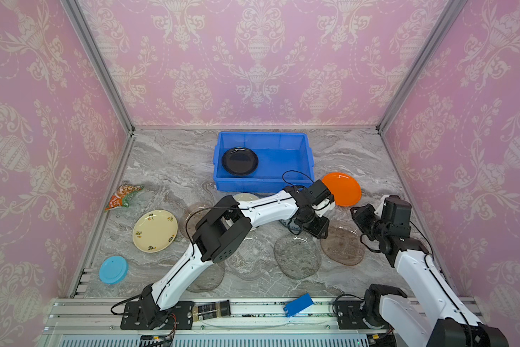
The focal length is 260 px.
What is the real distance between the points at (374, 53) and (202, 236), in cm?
89.5
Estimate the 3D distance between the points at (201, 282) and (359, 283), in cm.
48.8
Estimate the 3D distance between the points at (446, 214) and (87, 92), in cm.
133.0
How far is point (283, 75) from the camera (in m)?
1.05
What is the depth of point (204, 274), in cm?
83.1
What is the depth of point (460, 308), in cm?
44.9
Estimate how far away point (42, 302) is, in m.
0.73
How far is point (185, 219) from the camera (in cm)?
94.0
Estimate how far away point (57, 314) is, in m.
0.78
